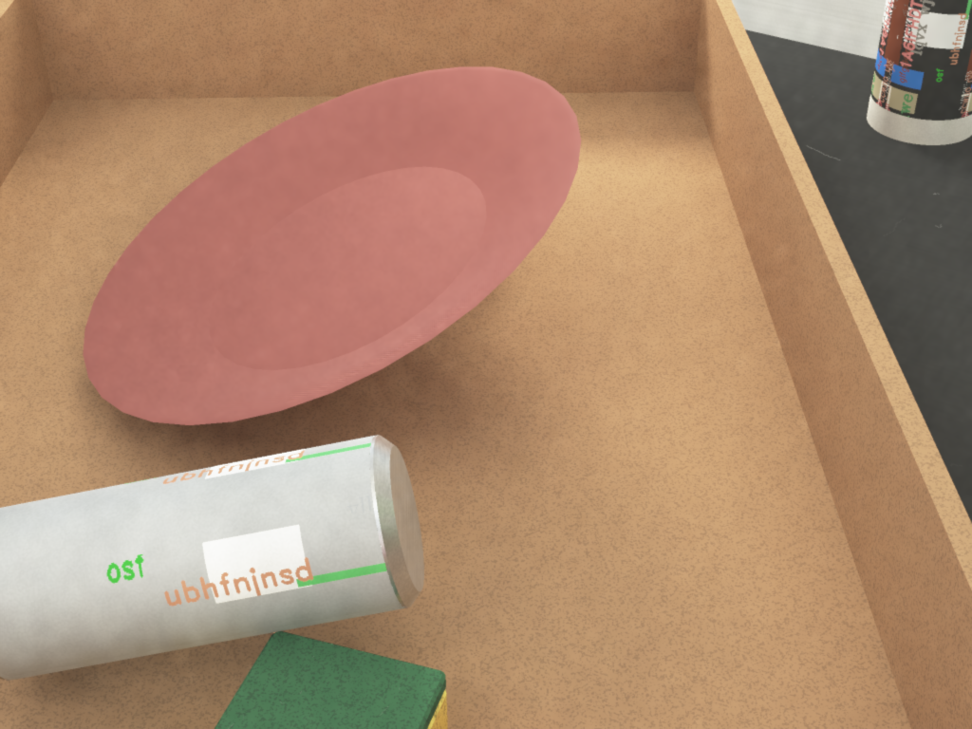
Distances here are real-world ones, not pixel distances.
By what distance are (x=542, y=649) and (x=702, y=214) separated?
0.306 meters

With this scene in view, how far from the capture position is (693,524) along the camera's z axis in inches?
19.04

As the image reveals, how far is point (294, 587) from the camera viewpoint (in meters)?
0.382

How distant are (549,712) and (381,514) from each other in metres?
0.089

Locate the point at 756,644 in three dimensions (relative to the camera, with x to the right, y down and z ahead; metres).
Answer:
(0.089, 0.092, 0.436)

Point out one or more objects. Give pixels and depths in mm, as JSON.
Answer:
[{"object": "plate", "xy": [331, 245], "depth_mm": 584}]

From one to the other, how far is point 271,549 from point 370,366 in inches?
4.24

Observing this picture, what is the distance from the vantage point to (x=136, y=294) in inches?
23.30

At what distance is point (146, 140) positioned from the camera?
0.748m

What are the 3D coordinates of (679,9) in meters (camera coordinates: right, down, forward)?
(0.112, -0.205, 0.766)

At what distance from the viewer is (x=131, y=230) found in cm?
66.4

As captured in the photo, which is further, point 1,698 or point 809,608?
point 809,608

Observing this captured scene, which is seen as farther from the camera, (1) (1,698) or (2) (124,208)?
(2) (124,208)

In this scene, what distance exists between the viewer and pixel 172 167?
2.363 feet

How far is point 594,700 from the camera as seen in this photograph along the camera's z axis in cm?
41.7

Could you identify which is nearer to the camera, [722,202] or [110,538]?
[110,538]

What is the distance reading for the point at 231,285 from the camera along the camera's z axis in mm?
593

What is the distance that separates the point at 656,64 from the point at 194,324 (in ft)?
1.142
